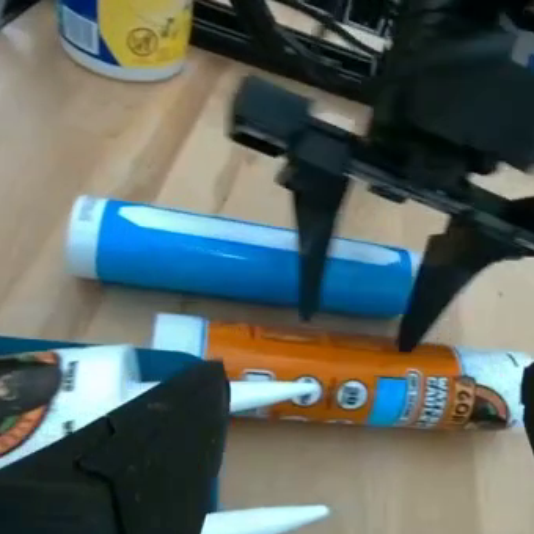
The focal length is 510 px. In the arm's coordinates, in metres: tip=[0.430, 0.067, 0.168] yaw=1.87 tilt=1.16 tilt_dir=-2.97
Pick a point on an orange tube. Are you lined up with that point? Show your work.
Orange tube: at (340, 391)
Where the gripper would land if it went straight down: (281, 525)
Offset right in the picture ≈ 0.033 m
Offset up in the picture ≈ 0.082 m
Picture right, in the arm's axes = (cos(yaw), sin(yaw)) = (cos(1.87), sin(1.87)) = (-0.295, 0.956)
Picture up, in the arm's axes = (-sin(yaw), cos(yaw)) = (-0.956, -0.295)
Move = offset right * picture right + offset up * picture up = 0.033 * (-0.295, 0.956) + 0.082 * (-0.956, -0.295) = (-0.088, 0.007) m
Target = tip + move = (0.430, 0.067) + (-0.088, 0.007) = (0.342, 0.074) m
Length of the move = sqrt((-0.088)^2 + 0.007^2) = 0.088 m
Lined up (within 0.02 m)? 0.088 >= 0.02, so no
